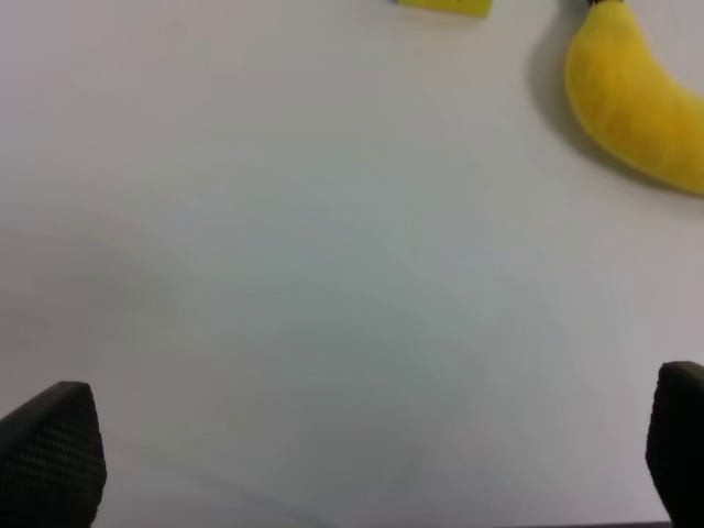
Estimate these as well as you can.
The camera is separated from the point at (604,95) by 13.9 inches.
The camera is separated from the point at (182,100) by 15.7 inches.
The camera is separated from the point at (35,422) by 3.9 inches.
The camera is separated from the point at (109,300) by 15.1 inches.
The camera is separated from the point at (381,322) by 14.8 inches.
The camera is separated from the point at (329,107) by 15.5 inches.
